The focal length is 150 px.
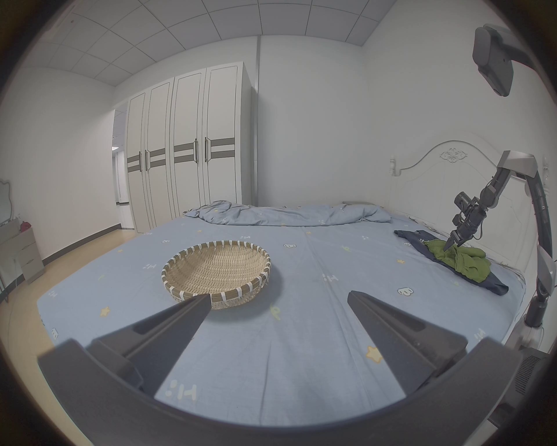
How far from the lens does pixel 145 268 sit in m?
0.413

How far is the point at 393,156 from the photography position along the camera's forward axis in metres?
1.241

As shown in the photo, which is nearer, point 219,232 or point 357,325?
point 357,325

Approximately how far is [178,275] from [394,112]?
213.3cm

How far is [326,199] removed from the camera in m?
1.904

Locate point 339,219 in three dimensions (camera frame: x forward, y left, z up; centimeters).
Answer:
(93.9, -39.5, 2.3)

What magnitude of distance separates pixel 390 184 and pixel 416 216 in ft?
1.521

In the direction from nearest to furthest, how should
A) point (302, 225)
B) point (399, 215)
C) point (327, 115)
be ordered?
point (302, 225) → point (399, 215) → point (327, 115)

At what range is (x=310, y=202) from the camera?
191.1 cm

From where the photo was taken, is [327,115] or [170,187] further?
[327,115]

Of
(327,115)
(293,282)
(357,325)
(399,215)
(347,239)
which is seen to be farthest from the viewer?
(327,115)

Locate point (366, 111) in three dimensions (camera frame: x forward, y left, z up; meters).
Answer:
(1.543, -1.168, 1.492)

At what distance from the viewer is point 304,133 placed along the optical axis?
167.5 centimetres

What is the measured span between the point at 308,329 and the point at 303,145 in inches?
74.43

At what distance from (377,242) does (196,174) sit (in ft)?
5.149

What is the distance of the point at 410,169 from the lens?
102.3cm

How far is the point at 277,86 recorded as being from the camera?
148.8 centimetres

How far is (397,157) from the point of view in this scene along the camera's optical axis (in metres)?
1.184

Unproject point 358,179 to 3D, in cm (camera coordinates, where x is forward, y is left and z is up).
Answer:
(182.8, -106.0, 58.2)

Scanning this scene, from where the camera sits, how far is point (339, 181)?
6.034 ft

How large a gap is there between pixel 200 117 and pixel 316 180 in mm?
1494

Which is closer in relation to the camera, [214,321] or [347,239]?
[214,321]

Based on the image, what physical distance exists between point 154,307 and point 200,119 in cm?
157.6
